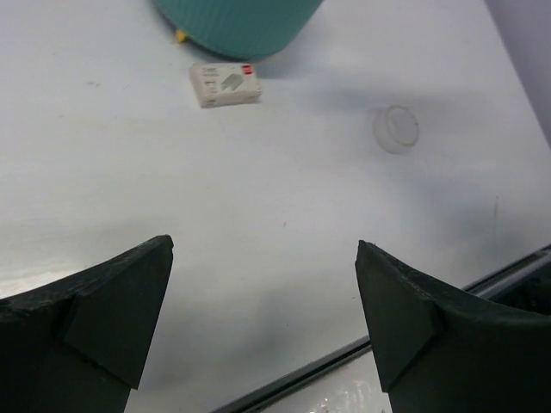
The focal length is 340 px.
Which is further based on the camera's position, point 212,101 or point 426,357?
point 212,101

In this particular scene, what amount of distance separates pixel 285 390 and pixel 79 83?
0.262 m

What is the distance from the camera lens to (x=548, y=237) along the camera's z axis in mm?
477

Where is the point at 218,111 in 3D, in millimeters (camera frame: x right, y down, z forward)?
(-48, -82, 281)

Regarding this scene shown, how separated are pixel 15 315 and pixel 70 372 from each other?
2.3 centimetres

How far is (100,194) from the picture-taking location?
221mm

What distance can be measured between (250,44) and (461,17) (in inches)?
18.40

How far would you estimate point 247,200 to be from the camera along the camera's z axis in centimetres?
27.0

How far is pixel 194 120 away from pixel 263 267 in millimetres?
128

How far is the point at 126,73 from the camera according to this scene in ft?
0.831

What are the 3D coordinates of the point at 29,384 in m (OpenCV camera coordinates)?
(-0.050, 0.035, 0.068)

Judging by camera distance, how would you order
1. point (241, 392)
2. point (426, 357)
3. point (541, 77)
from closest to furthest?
point (426, 357), point (241, 392), point (541, 77)

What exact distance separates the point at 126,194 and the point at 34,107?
80 millimetres

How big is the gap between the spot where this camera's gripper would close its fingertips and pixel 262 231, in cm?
11.9

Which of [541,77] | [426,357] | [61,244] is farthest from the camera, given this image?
[541,77]

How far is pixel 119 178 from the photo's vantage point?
23.0 centimetres

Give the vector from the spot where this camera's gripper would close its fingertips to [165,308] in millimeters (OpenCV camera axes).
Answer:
(-66, 48, 71)

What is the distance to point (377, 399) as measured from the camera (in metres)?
0.271

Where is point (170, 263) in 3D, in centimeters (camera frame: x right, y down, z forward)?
(-4.7, 2.4, 15.0)

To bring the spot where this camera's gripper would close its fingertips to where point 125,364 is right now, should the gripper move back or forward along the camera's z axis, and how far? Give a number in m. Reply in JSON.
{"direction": "back", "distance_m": 0.043}

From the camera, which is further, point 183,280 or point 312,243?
point 312,243

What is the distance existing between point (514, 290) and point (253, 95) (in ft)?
1.198

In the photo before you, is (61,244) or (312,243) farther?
(312,243)

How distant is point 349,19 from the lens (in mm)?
402

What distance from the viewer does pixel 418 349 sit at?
0.083 metres

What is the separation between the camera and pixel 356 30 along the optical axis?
40.2cm

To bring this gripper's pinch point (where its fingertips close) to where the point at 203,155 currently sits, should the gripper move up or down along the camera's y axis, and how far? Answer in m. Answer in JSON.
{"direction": "up", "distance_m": 0.059}
